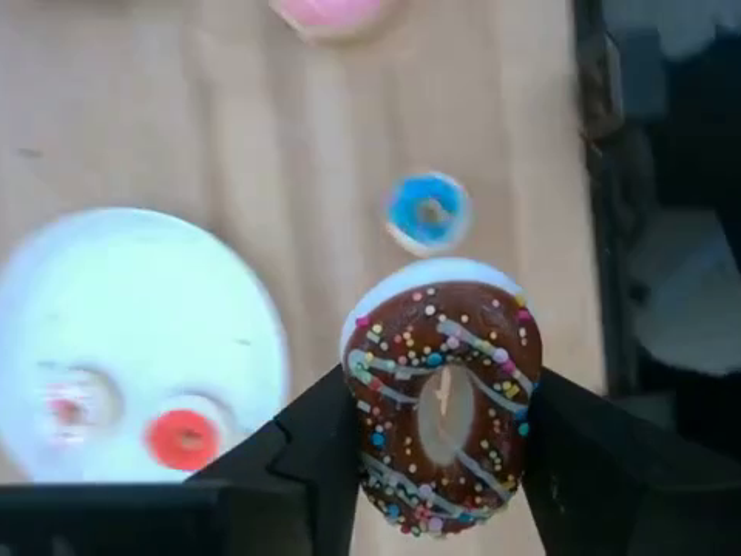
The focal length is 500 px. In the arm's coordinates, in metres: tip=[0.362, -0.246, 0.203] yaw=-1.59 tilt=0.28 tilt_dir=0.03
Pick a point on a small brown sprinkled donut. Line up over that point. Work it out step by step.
Small brown sprinkled donut: at (443, 405)
Spot straight below the gripper: (429, 370)
Offset right in the image ≈ 0.001 m
Offset up in the image ≈ -0.001 m
Image right, in the arm's axes = (cos(yaw), sin(yaw)) = (cos(-1.59), sin(-1.59)) = (-0.019, -1.000)
Image up, in the arm's axes = (-sin(yaw), cos(yaw)) = (1.000, -0.019)
Move = offset right × image right + offset up × image up = 0.001 × (-0.019, -1.000) + (-0.001) × (1.000, -0.019) = (-0.001, -0.001) m
Target = tip + move = (0.362, -0.246) + (-0.001, -0.001) = (0.361, -0.247) m
Length of the move = √((-0.001)² + (-0.001)²) = 0.001 m
Lined up before the move (within 0.02 m)? 0.001 < 0.02, so yes
